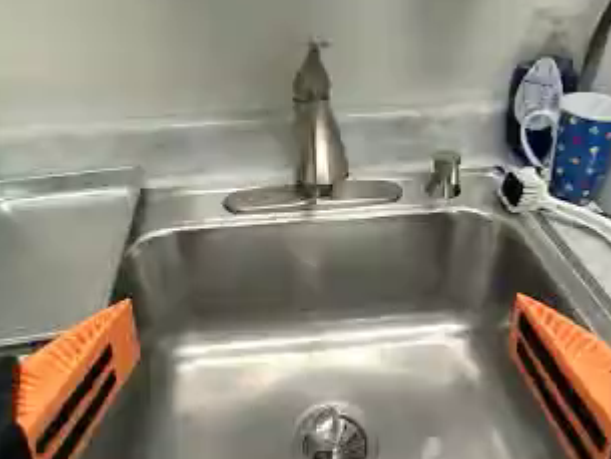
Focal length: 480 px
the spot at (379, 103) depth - 29.1 in.
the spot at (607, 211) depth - 26.2 in.
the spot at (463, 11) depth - 25.9 in.
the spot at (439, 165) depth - 26.9 in.
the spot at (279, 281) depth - 28.1 in.
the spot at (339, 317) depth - 29.6 in.
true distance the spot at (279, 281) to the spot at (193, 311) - 5.3 in.
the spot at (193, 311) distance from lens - 28.4 in.
